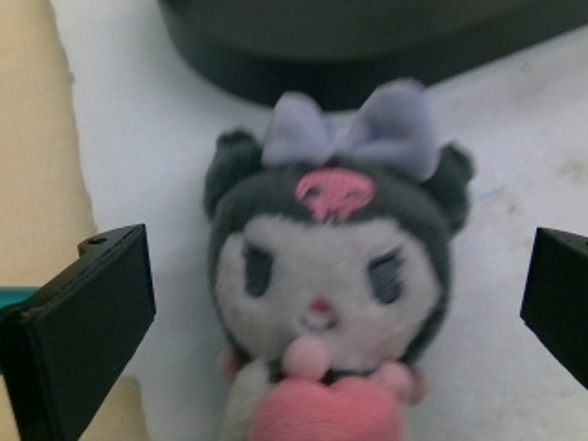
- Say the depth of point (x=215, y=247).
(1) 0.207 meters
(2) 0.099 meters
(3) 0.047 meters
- 2
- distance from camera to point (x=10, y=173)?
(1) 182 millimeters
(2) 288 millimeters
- 1
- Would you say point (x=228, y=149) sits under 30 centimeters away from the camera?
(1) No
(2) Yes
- 2
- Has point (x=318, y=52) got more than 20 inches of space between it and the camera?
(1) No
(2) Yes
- 1
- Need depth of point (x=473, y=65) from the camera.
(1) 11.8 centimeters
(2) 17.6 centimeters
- 2
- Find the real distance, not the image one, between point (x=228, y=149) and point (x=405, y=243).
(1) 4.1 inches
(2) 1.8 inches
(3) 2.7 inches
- 3
